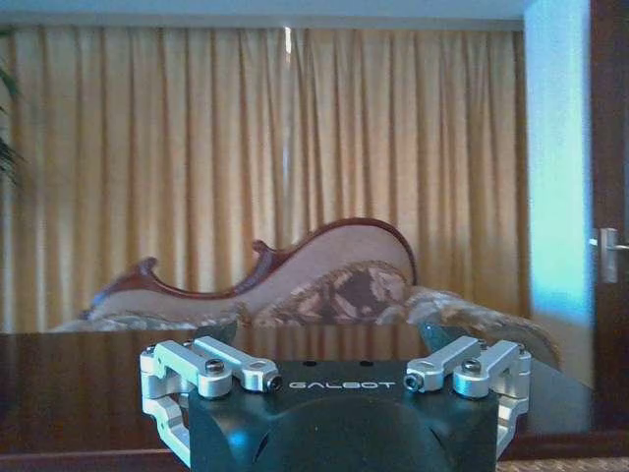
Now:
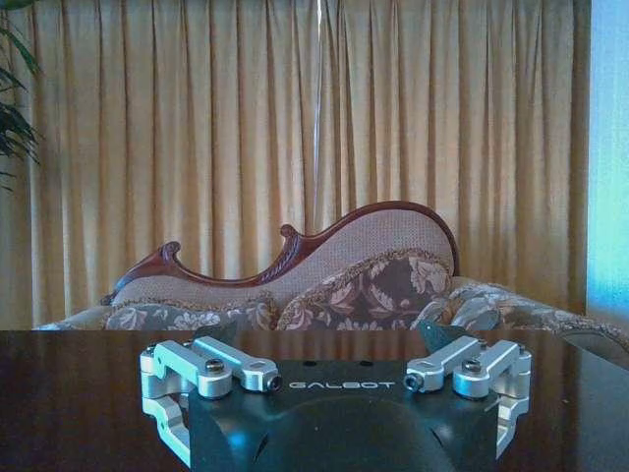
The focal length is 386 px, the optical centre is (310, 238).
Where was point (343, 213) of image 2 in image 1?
[312, 229]
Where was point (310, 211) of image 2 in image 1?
[280, 228]
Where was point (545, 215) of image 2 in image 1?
[497, 229]
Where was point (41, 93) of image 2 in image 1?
[18, 115]
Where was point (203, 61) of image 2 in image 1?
[179, 87]
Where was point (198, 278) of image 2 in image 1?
[174, 292]
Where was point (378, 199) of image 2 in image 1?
[344, 215]
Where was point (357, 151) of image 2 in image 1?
[324, 172]
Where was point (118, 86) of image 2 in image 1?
[96, 108]
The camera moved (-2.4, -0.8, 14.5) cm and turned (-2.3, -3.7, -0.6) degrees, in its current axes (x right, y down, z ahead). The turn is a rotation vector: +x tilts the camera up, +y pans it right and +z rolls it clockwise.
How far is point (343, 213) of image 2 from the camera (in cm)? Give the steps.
Same point in image 1: (312, 229)
Lens distortion: small
Corrected for the turn = (312, 229) rotated by (2.3, 3.7, 0.6) degrees = (337, 214)
Disparity in x = 337 - 343 = -6 px, too small to triangulate
Depth by eye ~ 234.3 cm
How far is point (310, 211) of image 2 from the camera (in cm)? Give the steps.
Same point in image 1: (280, 228)
Lens distortion: small
Corrected for the turn = (280, 228) rotated by (2.3, 3.7, 0.6) degrees = (305, 212)
Disparity in x = 305 - 310 = -5 px, too small to triangulate
Depth by eye ~ 232.6 cm
